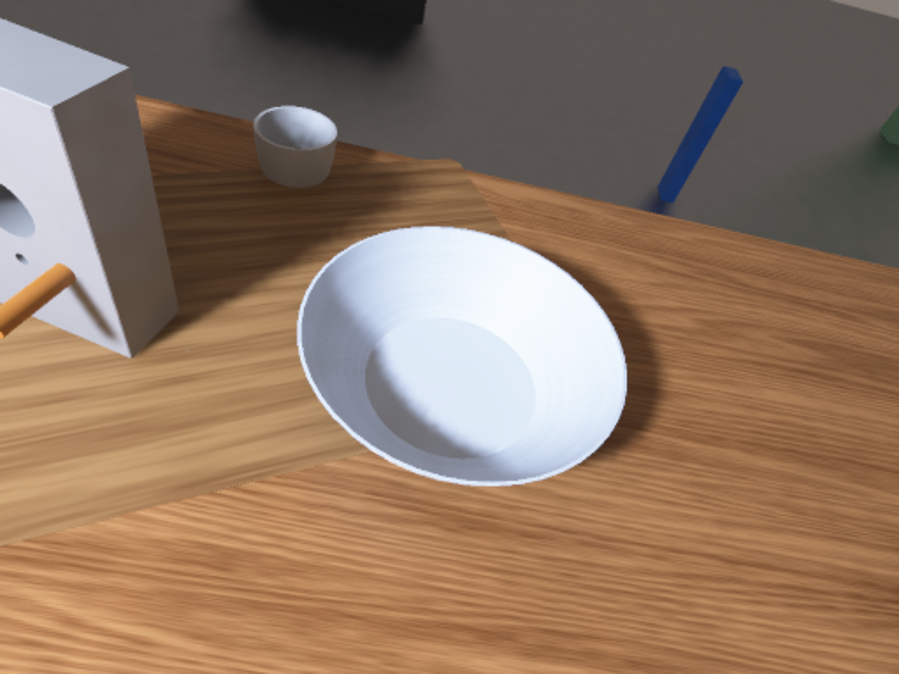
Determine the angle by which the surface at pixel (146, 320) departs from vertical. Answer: approx. 0 degrees
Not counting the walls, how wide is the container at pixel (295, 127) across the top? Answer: approx. 4.5 cm
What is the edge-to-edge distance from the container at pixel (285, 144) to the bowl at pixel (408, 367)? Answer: approx. 9.2 cm
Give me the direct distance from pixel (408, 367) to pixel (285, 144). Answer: approx. 19.6 cm
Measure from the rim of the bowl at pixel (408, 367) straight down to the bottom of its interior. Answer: approx. 3.6 cm
